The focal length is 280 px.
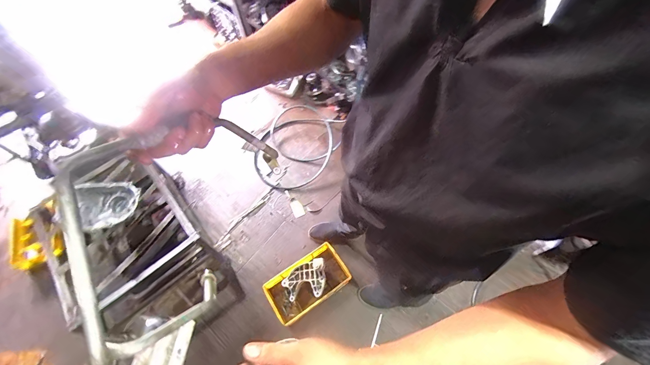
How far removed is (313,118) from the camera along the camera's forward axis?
1642 millimetres

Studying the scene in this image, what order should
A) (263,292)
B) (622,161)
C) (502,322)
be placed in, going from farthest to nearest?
(263,292) > (502,322) > (622,161)

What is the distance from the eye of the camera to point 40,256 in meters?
1.403

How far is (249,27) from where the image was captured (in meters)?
1.557

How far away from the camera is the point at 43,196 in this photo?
5.356 feet

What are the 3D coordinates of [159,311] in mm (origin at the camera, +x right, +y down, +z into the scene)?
(-720, 561, 1223)

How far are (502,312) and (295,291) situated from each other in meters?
0.978

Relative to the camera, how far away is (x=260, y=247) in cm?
135.7

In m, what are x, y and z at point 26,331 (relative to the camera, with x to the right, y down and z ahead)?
(-1.401, 0.698, 1.315)

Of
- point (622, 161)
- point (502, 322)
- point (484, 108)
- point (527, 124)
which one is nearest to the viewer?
point (622, 161)

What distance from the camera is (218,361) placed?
1134mm

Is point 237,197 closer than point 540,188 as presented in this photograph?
No

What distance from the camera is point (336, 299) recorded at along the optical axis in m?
1.216

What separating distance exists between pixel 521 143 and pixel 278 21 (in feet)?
1.215

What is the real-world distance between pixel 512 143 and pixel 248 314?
4.250 feet

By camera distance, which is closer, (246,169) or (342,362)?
(342,362)

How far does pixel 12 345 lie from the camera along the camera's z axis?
1.312 m

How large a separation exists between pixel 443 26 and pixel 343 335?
119.3 centimetres

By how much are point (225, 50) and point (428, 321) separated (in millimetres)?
1264

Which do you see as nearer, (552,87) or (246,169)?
(552,87)

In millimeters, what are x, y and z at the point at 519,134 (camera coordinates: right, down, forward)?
(130, -32, 187)

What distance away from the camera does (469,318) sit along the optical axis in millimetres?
322

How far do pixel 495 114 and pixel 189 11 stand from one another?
2.371m
